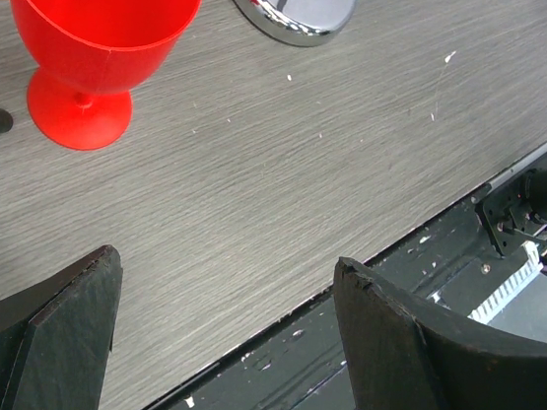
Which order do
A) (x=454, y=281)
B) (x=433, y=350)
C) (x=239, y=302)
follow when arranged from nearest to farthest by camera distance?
(x=433, y=350)
(x=239, y=302)
(x=454, y=281)

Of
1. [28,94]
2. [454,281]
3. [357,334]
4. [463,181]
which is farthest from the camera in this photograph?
[463,181]

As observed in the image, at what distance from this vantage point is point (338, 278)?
0.142m

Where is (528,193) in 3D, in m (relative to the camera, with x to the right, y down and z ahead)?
(0.302, -0.013, 0.531)

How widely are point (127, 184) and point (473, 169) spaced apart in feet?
1.304

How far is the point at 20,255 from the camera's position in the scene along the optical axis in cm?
27.6

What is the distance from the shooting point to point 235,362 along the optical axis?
13.36 inches

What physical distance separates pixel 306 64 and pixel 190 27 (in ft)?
0.386

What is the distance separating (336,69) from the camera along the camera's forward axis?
0.437m

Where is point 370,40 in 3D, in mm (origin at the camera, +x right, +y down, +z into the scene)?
(102, -175, 466)

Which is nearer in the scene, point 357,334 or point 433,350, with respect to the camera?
point 433,350

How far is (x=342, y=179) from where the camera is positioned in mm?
420

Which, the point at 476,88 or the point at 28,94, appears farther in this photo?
the point at 476,88

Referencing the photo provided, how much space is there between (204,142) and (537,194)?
15.90 inches

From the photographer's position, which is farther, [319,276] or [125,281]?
[319,276]

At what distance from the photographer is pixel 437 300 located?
451 millimetres

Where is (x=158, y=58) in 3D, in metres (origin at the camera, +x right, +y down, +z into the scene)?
(-0.053, -0.067, 0.190)

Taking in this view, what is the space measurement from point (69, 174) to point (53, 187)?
1.5 cm

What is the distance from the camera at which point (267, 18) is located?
388 millimetres

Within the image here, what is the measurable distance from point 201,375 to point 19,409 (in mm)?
271

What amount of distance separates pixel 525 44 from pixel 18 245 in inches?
26.02

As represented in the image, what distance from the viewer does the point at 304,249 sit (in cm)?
38.7

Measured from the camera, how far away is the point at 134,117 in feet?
1.080
